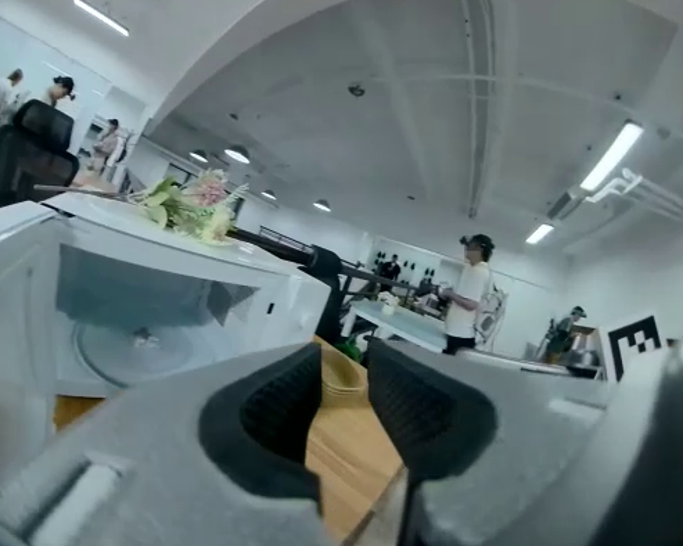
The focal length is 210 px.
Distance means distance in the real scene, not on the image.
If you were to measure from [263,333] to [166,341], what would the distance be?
0.651 feet

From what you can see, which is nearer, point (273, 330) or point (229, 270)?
point (229, 270)

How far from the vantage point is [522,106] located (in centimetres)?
140.1

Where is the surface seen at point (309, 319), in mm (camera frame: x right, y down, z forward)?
(-63, 93, 413)

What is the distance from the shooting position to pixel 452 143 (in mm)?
2534

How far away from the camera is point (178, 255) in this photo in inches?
8.73

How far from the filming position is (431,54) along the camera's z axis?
4.373 ft

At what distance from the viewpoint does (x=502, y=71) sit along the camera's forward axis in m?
1.146

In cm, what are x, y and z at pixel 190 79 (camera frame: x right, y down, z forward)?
(-157.3, -188.2, 129.8)

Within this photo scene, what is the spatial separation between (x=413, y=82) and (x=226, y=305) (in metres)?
2.875

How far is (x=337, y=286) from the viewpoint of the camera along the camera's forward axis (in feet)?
4.645

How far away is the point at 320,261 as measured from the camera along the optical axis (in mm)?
1174

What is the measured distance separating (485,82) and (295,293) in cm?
275.0

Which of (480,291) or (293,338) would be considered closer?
(293,338)

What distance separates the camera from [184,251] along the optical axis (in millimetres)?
227

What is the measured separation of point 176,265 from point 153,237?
0.045 metres

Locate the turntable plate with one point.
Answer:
[135, 349]

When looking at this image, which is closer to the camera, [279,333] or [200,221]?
[200,221]
